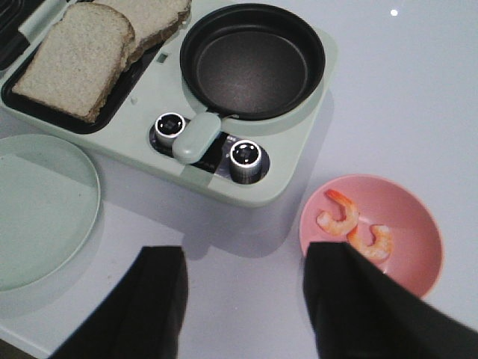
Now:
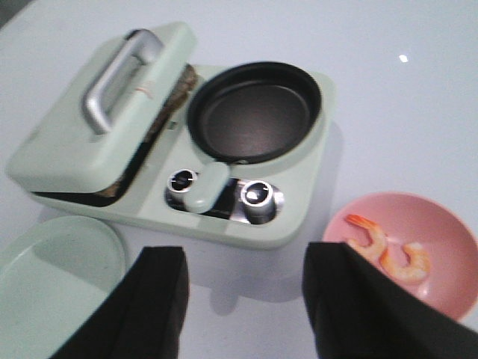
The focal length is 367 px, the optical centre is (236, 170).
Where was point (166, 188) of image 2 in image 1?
[152, 129]
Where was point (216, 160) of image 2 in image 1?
[208, 109]
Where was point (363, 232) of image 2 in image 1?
[338, 207]
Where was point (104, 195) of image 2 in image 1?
[83, 123]
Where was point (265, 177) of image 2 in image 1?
[254, 137]
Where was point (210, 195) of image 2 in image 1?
[200, 148]
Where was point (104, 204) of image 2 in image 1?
[82, 131]
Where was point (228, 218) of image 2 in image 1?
[212, 172]
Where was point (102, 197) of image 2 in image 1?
[81, 124]
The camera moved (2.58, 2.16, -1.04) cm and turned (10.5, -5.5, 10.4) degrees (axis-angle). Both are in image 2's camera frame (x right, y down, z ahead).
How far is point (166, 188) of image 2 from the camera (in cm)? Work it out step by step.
In image 1: (152, 129)
Lens distortion: small
Corrected for the turn = (152, 129) rotated by (-10.5, 5.5, -10.4) degrees = (188, 209)
Parallax in x = 188 - 166 = 22 px
Pixels from centre = 188 - 236 = -48 px
Depth = (focal length * move right - pixels from centre * move ahead) / parallax = (367 * 2.58 - (-48) * (-1.04)) / 22 = (946.86 - 49.92) / 22 = 896.94 / 22 = 40.8 cm
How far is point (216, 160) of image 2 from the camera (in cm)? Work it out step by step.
In image 1: (208, 109)
Lens distortion: small
Corrected for the turn = (208, 109) rotated by (-10.5, 5.5, -10.4) degrees = (239, 179)
Parallax in x = 239 - 216 = 23 px
Pixels from centre = 239 - 236 = 3 px
Depth = (focal length * move right - pixels from centre * move ahead) / parallax = (367 * 2.58 - 3 * (-1.04)) / 23 = (946.86 - (-3.12)) / 23 = 949.98 / 23 = 41.3 cm
